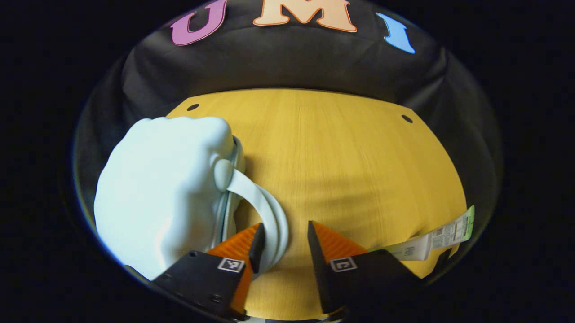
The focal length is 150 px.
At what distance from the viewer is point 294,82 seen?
1.400 ft

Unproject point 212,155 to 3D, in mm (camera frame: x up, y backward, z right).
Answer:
(10, -128, -74)

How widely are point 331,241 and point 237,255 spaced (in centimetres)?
7.6

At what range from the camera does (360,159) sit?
24.9 cm

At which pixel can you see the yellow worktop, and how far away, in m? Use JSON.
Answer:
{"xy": [341, 148], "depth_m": 0.265}

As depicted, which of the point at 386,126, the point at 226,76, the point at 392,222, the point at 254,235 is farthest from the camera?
the point at 226,76

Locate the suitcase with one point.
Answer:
(161, 193)

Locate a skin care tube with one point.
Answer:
[431,240]

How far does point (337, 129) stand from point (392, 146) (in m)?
0.147

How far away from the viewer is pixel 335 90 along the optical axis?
436mm

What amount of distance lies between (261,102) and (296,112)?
0.388ft

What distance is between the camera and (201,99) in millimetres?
425

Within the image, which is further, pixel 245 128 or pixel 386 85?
pixel 386 85

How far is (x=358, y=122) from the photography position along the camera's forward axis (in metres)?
0.322

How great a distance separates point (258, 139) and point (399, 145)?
33.5 cm

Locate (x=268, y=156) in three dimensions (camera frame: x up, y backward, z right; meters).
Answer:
(0.016, -0.251, -0.032)

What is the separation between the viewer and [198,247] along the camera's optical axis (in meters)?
0.094

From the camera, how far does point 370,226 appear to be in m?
0.172

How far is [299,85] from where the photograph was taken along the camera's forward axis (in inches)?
17.18
